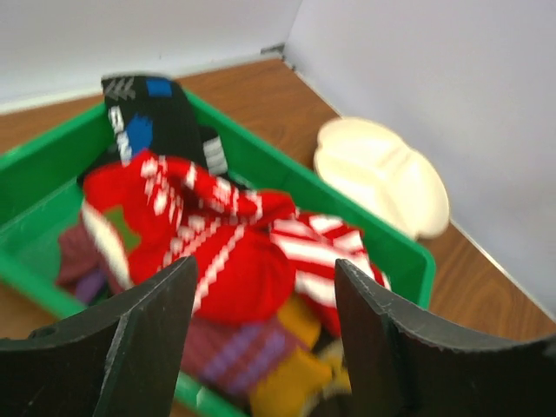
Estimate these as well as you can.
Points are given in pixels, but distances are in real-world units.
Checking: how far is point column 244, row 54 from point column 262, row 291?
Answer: 50.2 centimetres.
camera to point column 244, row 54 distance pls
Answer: 60.4 centimetres.
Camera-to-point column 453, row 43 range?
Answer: 46.9 centimetres.
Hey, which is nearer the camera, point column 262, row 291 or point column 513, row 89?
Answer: Point column 262, row 291.
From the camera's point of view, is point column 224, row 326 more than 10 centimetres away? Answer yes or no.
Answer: Yes.
